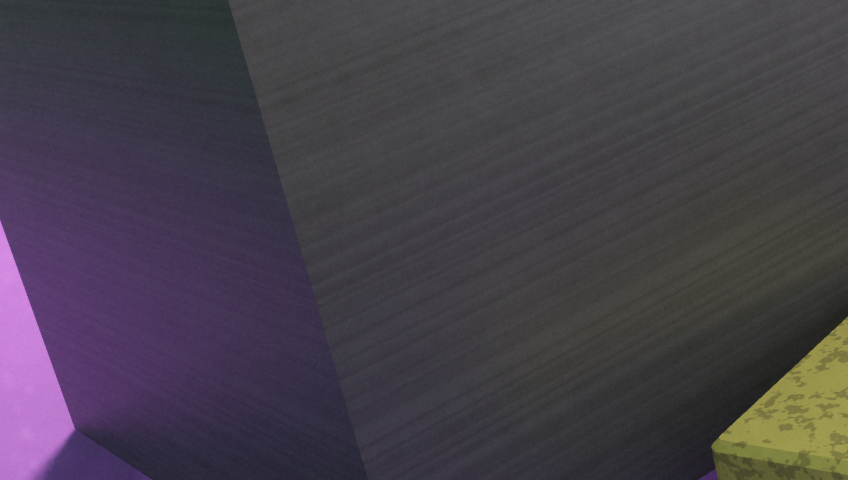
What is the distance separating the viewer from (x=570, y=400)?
1.141ft

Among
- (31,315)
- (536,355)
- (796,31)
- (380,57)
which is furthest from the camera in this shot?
(31,315)

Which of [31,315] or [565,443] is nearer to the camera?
[565,443]

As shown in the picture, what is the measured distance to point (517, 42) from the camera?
325 millimetres

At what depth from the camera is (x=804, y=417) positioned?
33.5 centimetres

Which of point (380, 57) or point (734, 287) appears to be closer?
point (380, 57)

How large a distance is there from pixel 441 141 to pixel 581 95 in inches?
1.48

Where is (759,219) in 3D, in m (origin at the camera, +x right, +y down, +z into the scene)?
(0.081, -0.005, 0.373)

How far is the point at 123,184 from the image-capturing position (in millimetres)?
372

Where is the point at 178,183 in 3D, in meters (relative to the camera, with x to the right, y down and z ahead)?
(-0.054, -0.012, 0.342)

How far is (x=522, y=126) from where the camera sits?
0.329 m

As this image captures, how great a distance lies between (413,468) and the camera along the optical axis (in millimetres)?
326

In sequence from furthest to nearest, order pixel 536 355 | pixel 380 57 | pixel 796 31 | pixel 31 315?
pixel 31 315
pixel 796 31
pixel 536 355
pixel 380 57

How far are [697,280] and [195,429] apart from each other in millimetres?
134

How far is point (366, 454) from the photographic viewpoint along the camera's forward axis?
1.047ft

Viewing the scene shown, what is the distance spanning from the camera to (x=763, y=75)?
367 mm

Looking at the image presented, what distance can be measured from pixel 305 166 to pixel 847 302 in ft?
0.539

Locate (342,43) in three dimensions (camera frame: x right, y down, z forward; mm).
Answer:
(-16, -38, 302)

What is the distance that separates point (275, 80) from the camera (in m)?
0.295

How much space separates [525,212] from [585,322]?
0.104ft

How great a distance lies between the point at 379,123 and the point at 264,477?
0.105m

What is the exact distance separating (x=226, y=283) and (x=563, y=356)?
0.076 m
